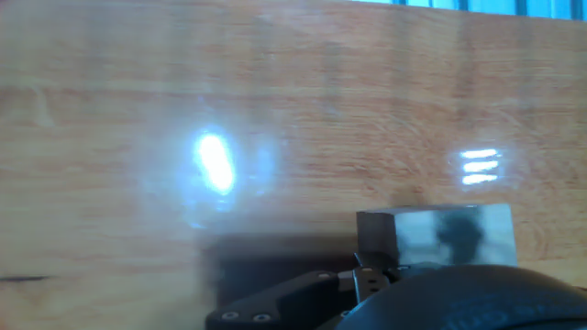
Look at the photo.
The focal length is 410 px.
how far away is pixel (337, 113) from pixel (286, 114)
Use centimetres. 3.2
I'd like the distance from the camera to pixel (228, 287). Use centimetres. 23.9
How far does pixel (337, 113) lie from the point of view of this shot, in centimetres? 25.9
